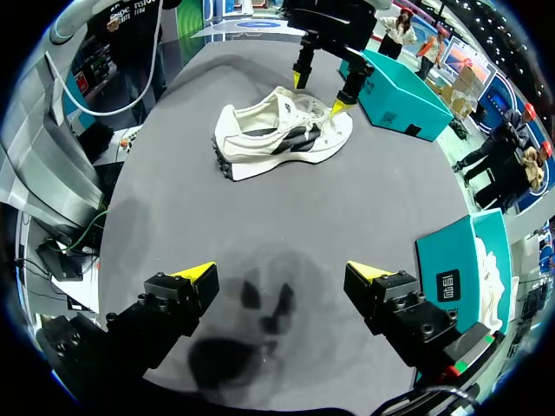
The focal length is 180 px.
### What distance separates the spot at pixel (156,199) from the shoe at (281,139), in centimetres?
roughly 24.5 cm

### How much is the distance from the spot at pixel (225,193) to the spot at pixel (213,200), in centimetres?
roughly 2.3 cm

### Relative to the camera, is the shoe at (281,139) farther off than the spot at pixel (395,170)?
no

### Depth to the spot at pixel (423,181), please. I need it in centimetres.
roughly 37.4 cm

